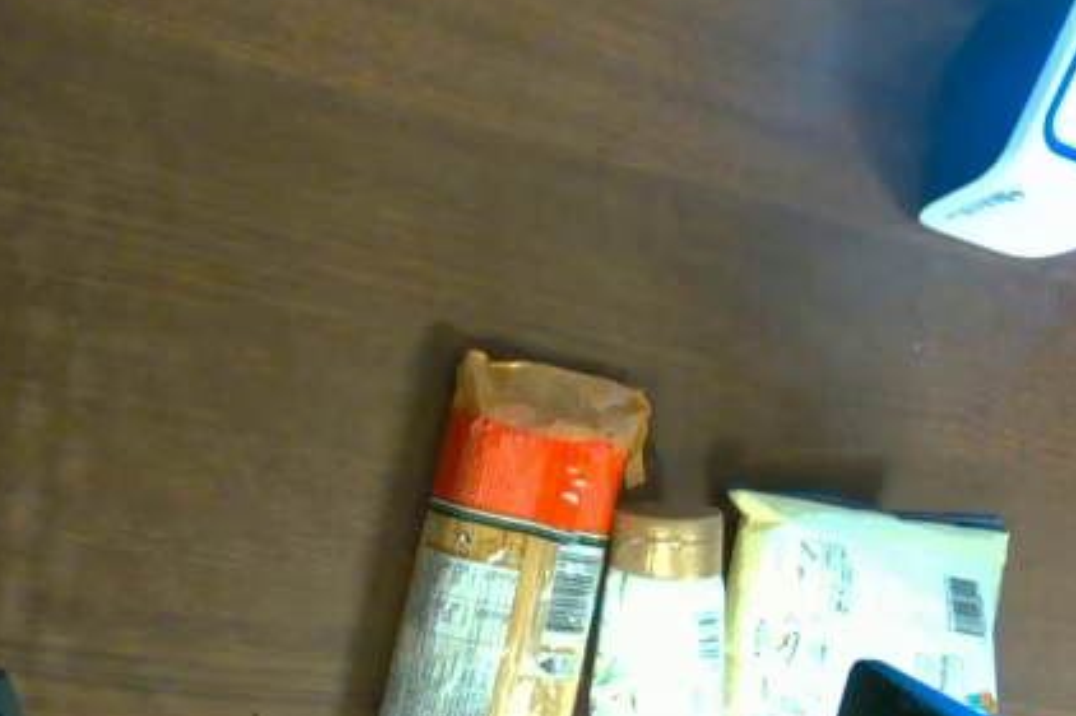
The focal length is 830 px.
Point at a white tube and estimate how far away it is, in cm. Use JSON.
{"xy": [656, 663], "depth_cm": 36.5}
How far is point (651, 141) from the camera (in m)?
0.399
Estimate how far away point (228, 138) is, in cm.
35.3
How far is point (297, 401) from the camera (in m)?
0.360
